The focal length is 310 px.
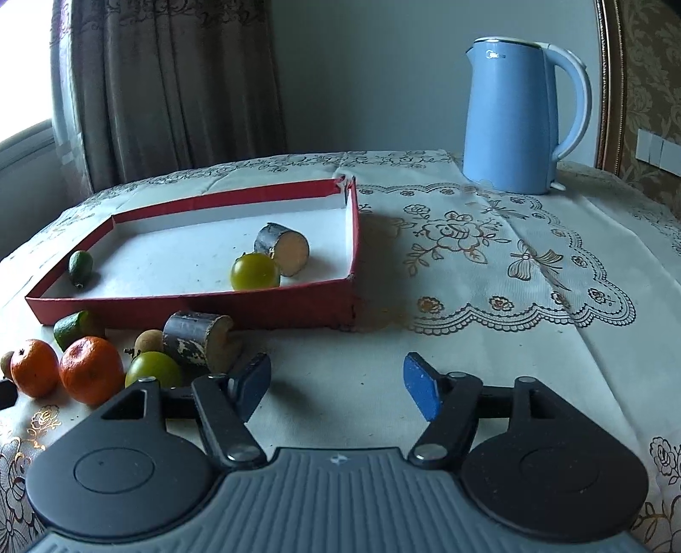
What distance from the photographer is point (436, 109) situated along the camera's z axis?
946mm

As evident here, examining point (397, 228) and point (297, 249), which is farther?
point (397, 228)

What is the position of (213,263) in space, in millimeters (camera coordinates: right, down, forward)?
(-111, -17, 270)

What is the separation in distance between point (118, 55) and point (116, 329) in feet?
2.906

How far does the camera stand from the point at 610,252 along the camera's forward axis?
24.2 centimetres

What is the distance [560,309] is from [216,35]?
4.382 feet

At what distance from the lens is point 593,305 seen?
186 mm

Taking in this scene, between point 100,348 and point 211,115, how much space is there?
105.0cm

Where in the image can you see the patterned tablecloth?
[490,264]

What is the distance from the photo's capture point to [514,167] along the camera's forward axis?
0.371 meters

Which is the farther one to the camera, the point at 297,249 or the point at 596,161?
the point at 596,161

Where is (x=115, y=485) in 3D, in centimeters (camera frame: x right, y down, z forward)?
(-4.1, 3.7, 3.9)

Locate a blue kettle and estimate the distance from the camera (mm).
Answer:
[519,119], 336 mm

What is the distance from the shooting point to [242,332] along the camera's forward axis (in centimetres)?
19.6

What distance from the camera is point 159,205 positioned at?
335mm

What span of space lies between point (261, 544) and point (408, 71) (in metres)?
1.197

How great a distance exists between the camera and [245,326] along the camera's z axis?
0.191 metres

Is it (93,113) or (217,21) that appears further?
(217,21)

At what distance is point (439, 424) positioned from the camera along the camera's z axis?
6.7 centimetres
